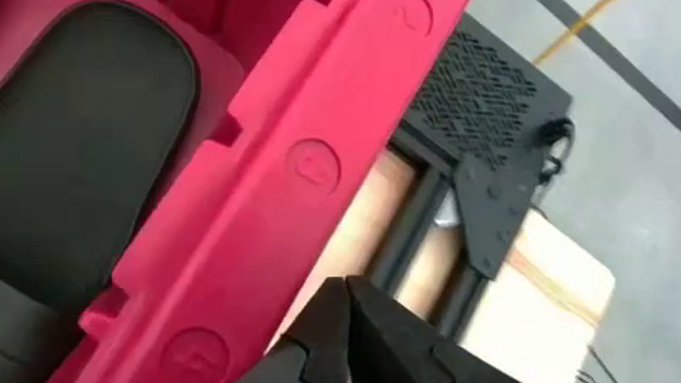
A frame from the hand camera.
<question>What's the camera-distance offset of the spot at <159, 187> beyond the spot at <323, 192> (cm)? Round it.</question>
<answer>~13 cm</answer>
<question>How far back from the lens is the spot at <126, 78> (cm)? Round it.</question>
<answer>~21 cm</answer>
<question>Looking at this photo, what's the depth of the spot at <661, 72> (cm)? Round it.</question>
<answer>~182 cm</answer>
